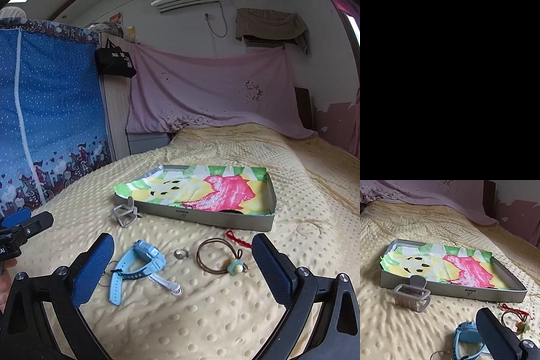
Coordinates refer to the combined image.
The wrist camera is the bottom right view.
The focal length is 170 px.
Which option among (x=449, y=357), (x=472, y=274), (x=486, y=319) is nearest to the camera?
(x=486, y=319)

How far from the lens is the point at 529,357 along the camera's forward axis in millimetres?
64

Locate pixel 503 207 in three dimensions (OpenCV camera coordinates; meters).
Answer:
(0.666, -0.710, 1.801)

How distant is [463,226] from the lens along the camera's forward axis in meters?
1.103

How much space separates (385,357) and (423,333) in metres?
0.069

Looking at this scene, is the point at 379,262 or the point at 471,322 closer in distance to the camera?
the point at 471,322

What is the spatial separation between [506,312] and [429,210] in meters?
1.165

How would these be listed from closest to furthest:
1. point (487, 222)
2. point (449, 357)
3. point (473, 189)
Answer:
point (449, 357) → point (487, 222) → point (473, 189)

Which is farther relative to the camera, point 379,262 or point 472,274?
point 472,274

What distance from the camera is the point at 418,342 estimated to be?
0.710 feet

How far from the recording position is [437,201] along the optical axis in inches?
53.35

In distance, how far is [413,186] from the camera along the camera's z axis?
4.638 ft

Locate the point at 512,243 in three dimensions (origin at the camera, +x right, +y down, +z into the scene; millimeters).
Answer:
(515, -198, 1259)

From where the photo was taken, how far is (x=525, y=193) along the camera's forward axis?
4.686ft

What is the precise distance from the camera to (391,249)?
45.1 centimetres

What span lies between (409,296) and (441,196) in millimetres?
1370

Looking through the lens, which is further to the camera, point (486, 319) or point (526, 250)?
point (526, 250)

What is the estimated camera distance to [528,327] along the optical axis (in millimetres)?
290

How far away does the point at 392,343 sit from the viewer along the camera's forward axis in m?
0.198

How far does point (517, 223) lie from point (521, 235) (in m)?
0.144

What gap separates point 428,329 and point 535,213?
57.70 inches

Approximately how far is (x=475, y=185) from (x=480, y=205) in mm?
234

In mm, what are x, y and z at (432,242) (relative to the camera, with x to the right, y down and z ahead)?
(-69, -112, 662)
